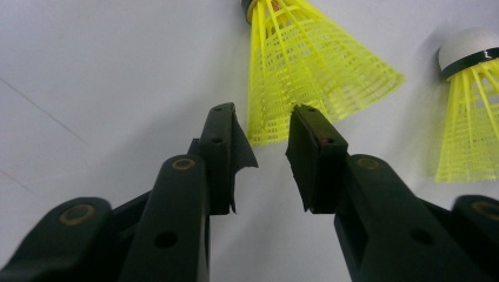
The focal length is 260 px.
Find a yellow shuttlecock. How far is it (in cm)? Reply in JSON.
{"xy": [468, 54], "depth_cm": 13.5}
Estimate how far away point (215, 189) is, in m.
0.077
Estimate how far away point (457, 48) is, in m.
0.140
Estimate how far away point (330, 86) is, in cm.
9.6
